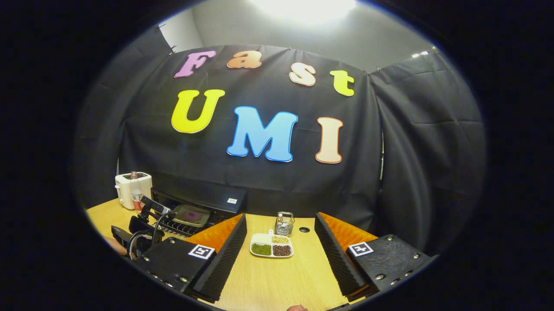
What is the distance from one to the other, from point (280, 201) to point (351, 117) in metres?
0.695

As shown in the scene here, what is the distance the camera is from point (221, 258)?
63mm

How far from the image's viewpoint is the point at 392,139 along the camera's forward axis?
635mm

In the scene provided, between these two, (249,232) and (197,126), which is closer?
(249,232)

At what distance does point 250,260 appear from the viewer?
32.0 centimetres

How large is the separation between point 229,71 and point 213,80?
0.391 feet

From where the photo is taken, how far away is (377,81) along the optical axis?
2.327ft

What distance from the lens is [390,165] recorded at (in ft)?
2.079

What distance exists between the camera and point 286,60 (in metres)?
0.726

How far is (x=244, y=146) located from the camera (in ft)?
2.137

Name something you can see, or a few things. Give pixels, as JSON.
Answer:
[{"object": "table", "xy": [277, 280]}]

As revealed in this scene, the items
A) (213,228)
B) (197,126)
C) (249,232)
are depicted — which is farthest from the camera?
(197,126)

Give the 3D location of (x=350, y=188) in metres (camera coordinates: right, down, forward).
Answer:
(0.420, 0.195, 0.712)

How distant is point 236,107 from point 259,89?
178mm

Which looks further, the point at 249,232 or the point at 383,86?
the point at 383,86

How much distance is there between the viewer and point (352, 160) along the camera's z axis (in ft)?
2.376

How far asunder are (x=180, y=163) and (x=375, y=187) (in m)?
1.164

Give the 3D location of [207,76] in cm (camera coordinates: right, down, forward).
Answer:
(-45.3, -59.9, 65.9)
